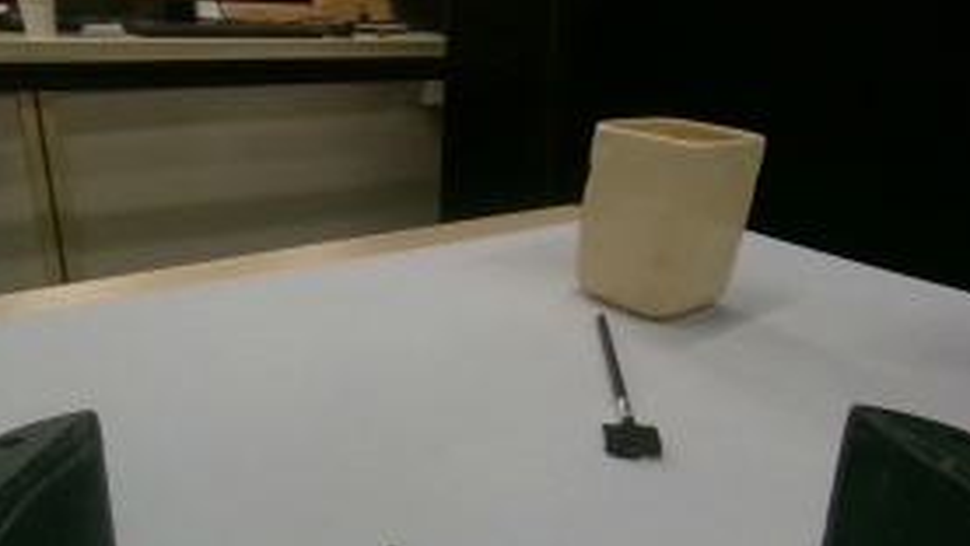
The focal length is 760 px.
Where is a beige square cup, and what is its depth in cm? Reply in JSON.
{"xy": [674, 169], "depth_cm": 43.4}
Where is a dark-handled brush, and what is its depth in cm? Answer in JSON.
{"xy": [632, 442], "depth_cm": 34.3}
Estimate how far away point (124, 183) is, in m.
1.494
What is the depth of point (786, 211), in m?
1.154
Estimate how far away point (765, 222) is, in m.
1.190
